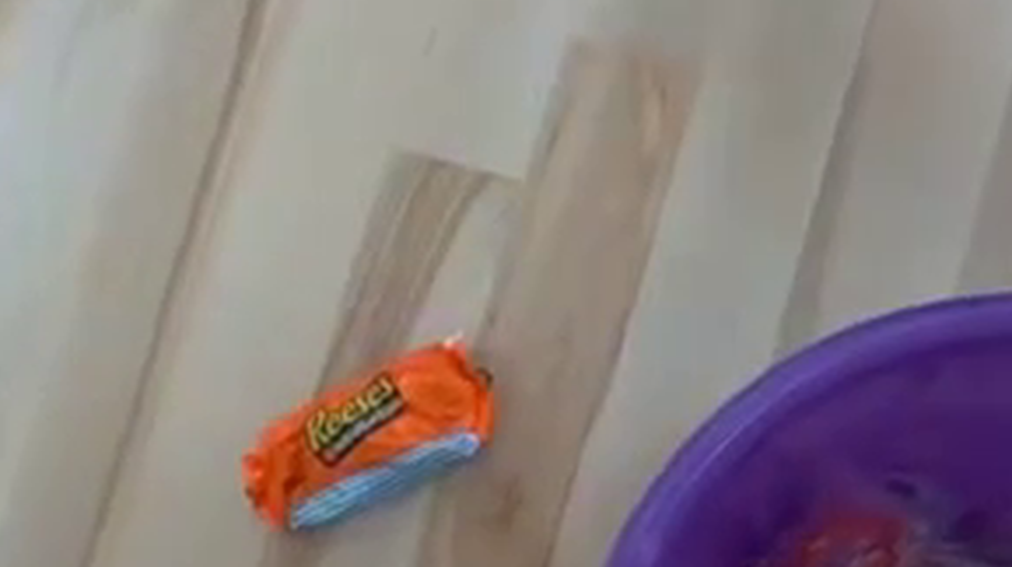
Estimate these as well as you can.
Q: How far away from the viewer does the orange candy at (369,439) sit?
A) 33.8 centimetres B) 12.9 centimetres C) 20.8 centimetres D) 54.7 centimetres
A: A)
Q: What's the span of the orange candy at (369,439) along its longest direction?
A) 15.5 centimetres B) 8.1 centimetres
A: B)
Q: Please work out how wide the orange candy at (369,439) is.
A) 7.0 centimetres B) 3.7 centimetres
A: B)
